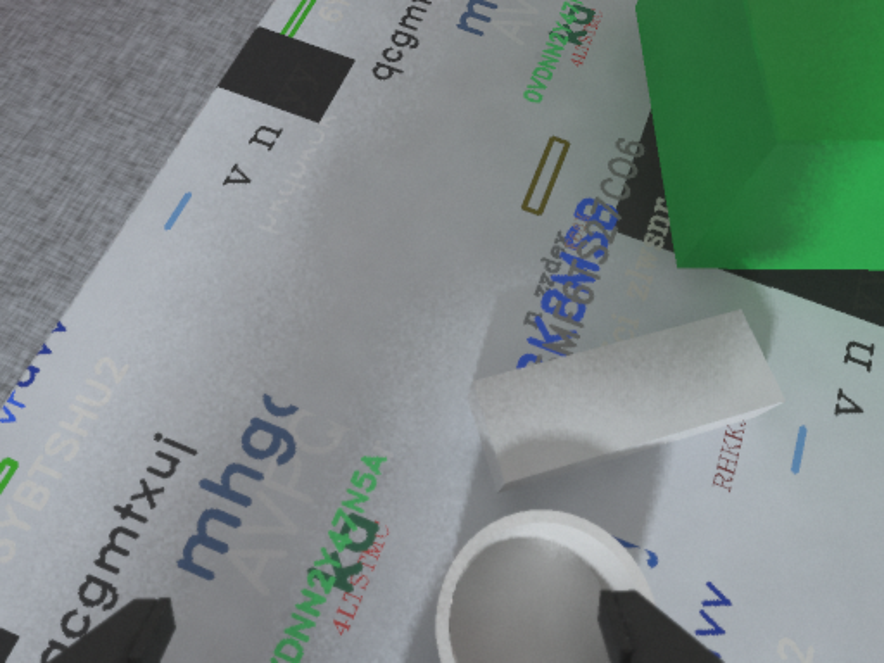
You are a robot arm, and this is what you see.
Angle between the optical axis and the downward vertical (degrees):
22
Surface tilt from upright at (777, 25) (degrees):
90
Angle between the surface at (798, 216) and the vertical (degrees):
0
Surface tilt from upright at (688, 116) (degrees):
0
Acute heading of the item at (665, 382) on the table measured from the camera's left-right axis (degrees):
16
